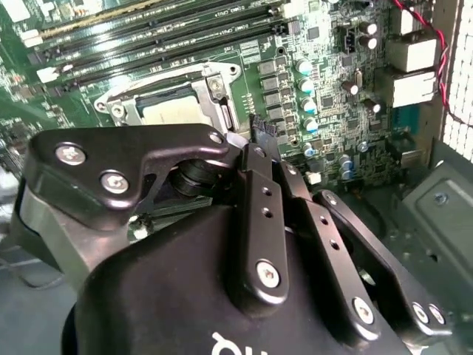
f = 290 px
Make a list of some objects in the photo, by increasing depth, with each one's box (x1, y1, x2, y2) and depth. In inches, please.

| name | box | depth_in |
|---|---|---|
| red black wire | [392, 0, 473, 128] | 6.5 |
| green motherboard | [0, 0, 413, 186] | 7.2 |

